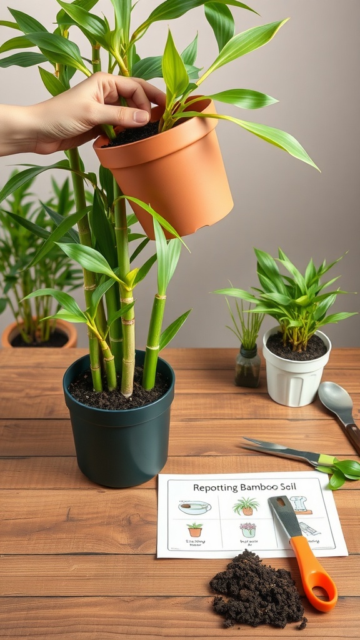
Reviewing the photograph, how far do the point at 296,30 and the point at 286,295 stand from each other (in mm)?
949

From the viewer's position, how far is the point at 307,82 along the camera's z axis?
1744mm

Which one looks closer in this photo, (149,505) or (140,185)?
(140,185)

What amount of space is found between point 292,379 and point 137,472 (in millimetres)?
372

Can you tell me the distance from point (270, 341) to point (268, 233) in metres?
0.86

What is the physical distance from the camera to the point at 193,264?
6.64ft

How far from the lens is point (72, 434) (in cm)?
110

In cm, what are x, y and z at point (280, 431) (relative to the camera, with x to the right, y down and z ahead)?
(19, 22, 112)

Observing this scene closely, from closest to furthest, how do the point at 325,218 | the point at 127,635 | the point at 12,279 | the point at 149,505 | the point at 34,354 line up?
the point at 127,635, the point at 149,505, the point at 34,354, the point at 12,279, the point at 325,218

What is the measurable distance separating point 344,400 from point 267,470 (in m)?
0.26

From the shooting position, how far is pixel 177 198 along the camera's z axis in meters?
0.78

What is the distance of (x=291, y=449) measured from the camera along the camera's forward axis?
3.46 ft

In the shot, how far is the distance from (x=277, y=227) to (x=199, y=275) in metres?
0.32

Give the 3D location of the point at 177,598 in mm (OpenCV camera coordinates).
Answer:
(-4, 387, 809)

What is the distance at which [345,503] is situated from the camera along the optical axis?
0.96 metres

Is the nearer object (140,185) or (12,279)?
(140,185)

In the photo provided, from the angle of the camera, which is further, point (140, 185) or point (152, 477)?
point (152, 477)

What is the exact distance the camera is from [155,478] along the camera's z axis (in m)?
1.02

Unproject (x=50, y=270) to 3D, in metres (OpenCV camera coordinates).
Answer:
(-0.39, -0.15, 1.75)

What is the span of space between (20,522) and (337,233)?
1.46 m

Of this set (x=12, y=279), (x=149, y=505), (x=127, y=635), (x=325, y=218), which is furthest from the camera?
(x=325, y=218)

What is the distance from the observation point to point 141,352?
3.54 feet

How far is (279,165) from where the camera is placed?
1.88 m
